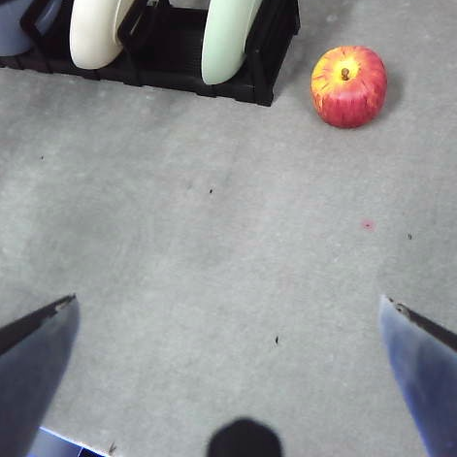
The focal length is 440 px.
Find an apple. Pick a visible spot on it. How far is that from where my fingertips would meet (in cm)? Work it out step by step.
Where the fingertips would meet: at (239, 307), depth ~ 13.4 cm
Apple: at (349, 78), depth ~ 40.0 cm
Forward = object depth - fingertip depth = 40.0 - 13.4 = 26.6 cm
Right of the fingertips ~ 10.0 cm
Down from the fingertips ~ -15.8 cm
Straight-line distance = sqrt(forward**2 + right**2 + down**2) = sqrt(26.6**2 + 10.0**2 + (-15.8)**2) = 32.5 cm
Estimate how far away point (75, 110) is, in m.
0.54
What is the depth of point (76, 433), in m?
0.38
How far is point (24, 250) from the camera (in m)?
0.46
